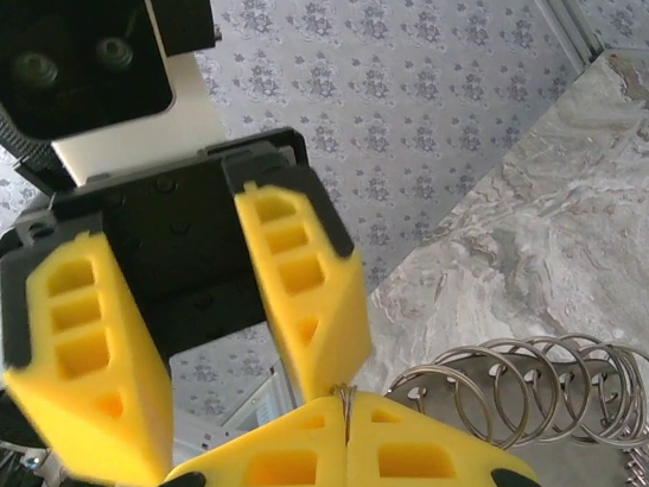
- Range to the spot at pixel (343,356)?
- Around 4.4 inches.
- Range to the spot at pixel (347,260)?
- Around 4.6 inches.
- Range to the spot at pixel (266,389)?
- Around 34.2 inches.
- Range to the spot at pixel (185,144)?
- Around 6.2 inches.
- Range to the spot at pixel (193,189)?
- Around 5.9 inches.
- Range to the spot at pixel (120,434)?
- Around 3.6 inches.
